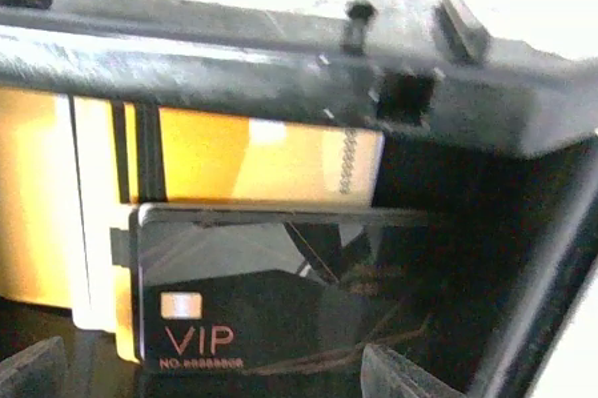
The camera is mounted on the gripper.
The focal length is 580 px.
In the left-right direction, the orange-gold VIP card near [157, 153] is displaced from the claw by 1.4 cm to the left.
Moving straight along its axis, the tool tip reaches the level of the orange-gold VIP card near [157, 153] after 4.4 cm.
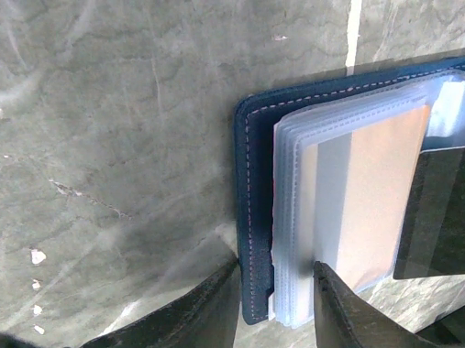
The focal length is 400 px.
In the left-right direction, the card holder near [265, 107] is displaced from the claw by 0.1 cm to the left.
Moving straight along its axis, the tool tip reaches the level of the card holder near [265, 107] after 1.5 cm.
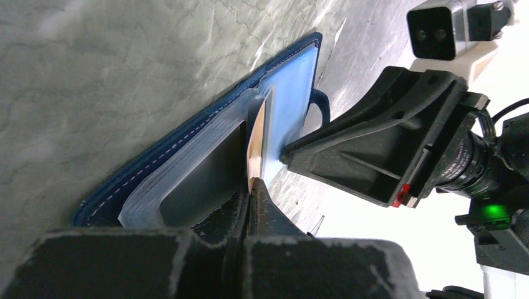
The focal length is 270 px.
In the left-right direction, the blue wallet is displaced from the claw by 0.8 cm to the right.
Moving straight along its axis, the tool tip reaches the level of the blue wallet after 3.2 cm.
